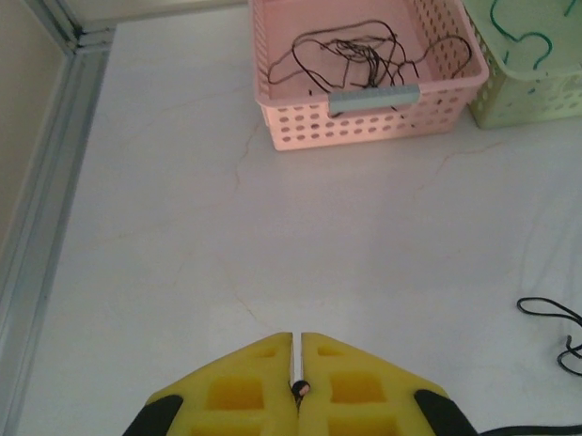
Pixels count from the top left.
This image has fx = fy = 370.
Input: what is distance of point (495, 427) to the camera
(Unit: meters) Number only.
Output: 0.271
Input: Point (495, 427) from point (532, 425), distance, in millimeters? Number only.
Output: 26
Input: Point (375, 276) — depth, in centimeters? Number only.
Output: 33.1
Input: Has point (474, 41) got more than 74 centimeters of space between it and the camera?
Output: Nope
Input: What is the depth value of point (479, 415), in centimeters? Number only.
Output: 27.5
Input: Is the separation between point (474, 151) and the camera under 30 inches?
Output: Yep
